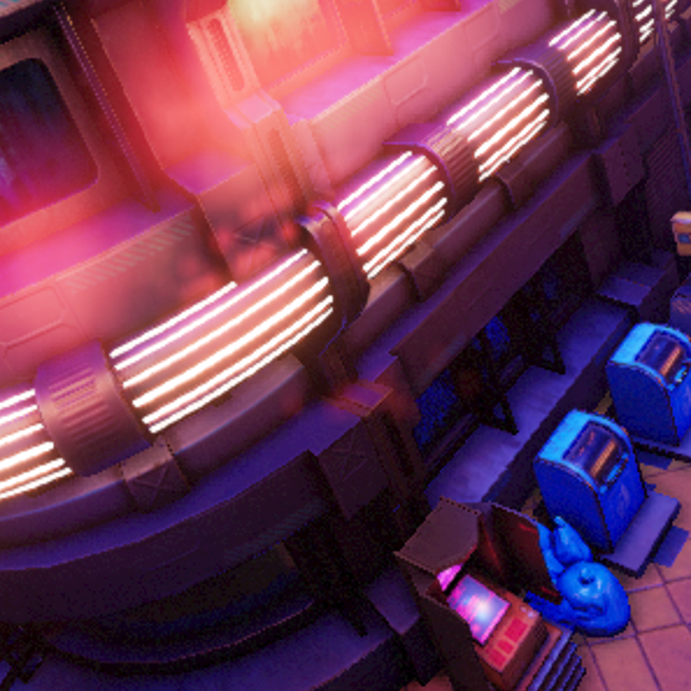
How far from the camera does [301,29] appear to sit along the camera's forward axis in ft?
22.0

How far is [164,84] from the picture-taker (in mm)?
5258

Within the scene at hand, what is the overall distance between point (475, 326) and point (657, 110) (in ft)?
15.4

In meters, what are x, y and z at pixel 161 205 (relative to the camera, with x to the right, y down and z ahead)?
(-1.38, -1.05, 5.32)

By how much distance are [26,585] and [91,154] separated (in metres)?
3.79

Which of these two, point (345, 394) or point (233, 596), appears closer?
point (345, 394)

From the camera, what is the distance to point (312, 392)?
7.03 meters

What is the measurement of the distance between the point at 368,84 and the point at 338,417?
2.96 meters

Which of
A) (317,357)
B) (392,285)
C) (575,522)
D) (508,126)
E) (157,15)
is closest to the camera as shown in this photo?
(157,15)

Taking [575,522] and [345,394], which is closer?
[345,394]

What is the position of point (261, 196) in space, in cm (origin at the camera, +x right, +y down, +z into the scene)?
(-64, -113, 540)

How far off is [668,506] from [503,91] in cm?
468

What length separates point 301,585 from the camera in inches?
315

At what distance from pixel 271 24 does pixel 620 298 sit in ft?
20.8

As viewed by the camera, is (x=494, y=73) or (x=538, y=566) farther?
(x=494, y=73)

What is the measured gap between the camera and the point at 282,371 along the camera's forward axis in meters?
6.82

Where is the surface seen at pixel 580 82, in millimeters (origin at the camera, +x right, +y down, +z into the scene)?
(2444, -2817, 7860)

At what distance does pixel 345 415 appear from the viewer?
6693 mm

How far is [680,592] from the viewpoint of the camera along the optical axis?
7.95m

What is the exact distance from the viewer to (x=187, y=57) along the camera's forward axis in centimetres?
507

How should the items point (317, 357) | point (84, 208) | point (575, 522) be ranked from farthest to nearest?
point (575, 522), point (317, 357), point (84, 208)

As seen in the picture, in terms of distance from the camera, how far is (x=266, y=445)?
264 inches

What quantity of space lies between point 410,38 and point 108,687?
7293mm
